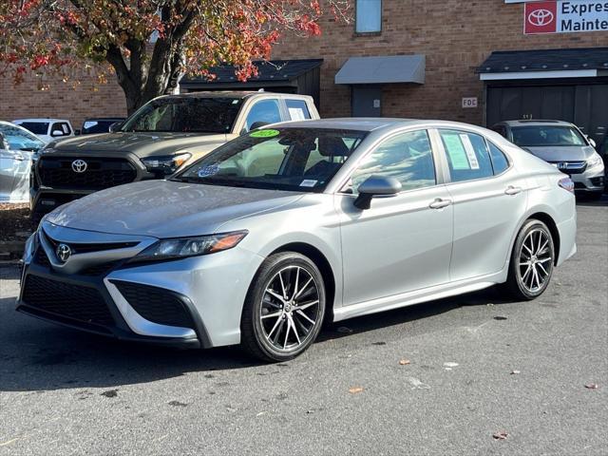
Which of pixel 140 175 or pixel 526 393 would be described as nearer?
pixel 526 393

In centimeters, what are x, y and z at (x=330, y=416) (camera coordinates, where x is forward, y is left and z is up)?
(443, -14, -101)

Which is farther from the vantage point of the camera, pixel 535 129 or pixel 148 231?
pixel 535 129

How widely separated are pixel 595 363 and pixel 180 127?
5956 millimetres

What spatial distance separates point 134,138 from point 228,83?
15141 mm

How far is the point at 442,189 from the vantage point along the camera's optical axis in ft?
20.7

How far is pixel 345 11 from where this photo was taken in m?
24.2

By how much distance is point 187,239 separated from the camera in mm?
4891

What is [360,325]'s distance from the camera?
6.42 metres

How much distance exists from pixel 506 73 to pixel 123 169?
1507 centimetres

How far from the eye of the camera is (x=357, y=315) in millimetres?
5742

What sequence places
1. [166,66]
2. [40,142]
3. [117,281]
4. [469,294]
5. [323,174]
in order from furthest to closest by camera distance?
[40,142]
[166,66]
[469,294]
[323,174]
[117,281]

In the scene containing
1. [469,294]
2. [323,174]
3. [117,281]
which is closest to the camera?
[117,281]

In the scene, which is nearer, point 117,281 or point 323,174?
point 117,281

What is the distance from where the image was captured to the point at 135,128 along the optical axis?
33.1ft

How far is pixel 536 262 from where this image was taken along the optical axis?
729cm

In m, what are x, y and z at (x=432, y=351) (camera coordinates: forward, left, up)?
(5.73, -0.89, -0.85)

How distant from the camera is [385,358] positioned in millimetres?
5527

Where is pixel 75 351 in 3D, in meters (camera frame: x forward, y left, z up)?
(5.50, 1.51, -0.82)

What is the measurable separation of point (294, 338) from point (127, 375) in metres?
1.08

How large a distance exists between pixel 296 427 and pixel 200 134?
224 inches

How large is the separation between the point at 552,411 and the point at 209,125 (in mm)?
6196

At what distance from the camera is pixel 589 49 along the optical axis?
22219mm
